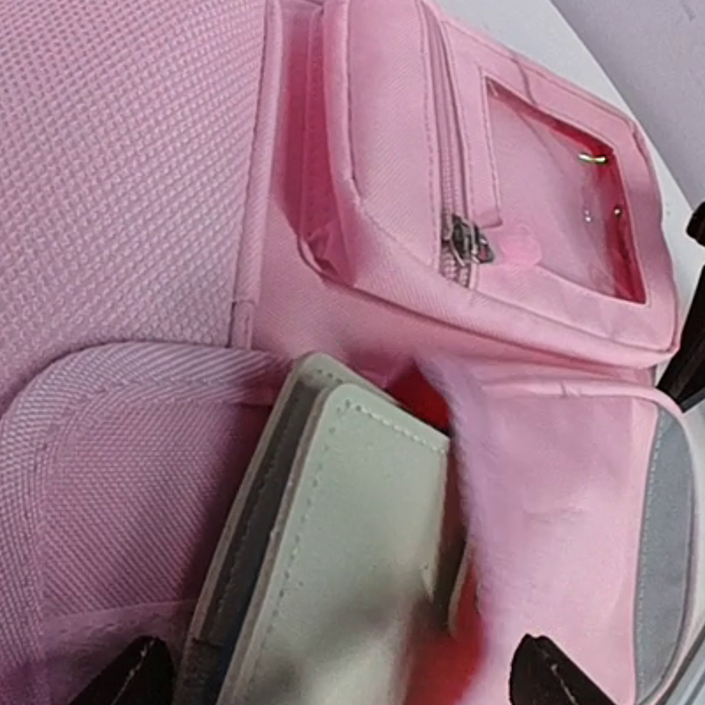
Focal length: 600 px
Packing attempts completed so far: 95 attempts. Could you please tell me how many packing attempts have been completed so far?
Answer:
So far, 95 attempts have been completed.
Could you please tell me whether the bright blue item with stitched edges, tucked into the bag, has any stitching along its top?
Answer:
It does have stitching along its top, but the item is a pale greyish green rather than bright blue.
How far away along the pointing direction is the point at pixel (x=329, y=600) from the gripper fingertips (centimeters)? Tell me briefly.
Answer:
The point at pixel (x=329, y=600): 0.9 centimeters.
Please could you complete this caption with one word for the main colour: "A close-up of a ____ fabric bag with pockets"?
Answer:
Pink
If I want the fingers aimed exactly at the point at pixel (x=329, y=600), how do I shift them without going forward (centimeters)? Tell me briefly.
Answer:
I'd say 0.4 centimeters to the left and 0.6 centimeters up.
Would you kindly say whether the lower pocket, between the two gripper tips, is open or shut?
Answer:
The lower pocket is open, with an item sticking out of it.
